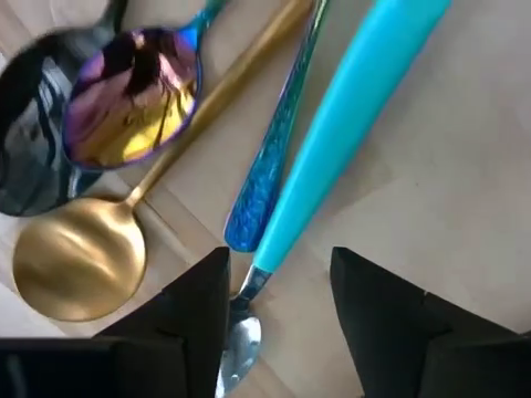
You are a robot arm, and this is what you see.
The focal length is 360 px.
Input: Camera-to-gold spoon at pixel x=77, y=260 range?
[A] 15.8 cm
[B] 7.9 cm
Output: A
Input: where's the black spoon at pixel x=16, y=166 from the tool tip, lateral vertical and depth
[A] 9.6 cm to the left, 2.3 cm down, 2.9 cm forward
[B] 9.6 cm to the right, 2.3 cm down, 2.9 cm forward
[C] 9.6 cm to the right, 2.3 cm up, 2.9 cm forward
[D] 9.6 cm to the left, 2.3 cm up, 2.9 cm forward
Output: D
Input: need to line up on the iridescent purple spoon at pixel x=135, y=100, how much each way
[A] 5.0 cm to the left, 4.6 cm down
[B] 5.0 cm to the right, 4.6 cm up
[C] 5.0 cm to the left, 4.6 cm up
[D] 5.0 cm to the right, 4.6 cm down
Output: C
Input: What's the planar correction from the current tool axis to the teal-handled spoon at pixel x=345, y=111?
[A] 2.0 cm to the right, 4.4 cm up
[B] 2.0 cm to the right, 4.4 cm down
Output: A
